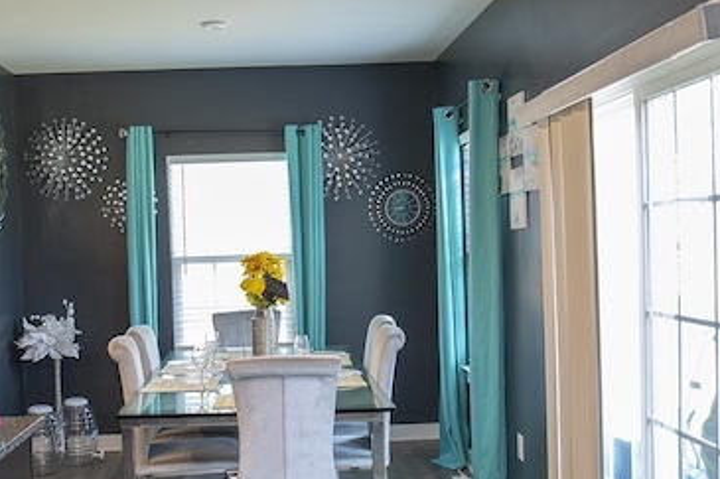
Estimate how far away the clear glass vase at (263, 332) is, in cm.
436.3
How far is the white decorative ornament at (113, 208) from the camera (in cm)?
599.6
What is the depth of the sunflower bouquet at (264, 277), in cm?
421.1
